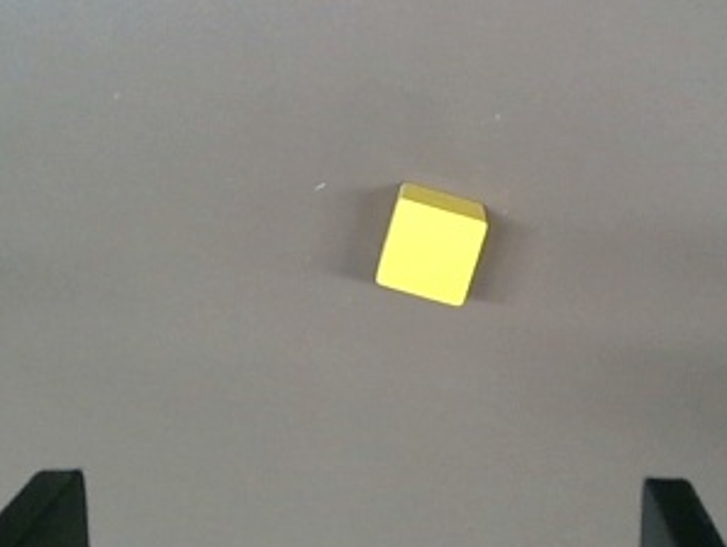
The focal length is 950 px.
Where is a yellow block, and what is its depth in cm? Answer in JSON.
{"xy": [437, 228], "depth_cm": 51.0}
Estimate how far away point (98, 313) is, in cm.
57.6
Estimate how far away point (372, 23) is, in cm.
54.1
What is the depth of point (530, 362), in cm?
57.1
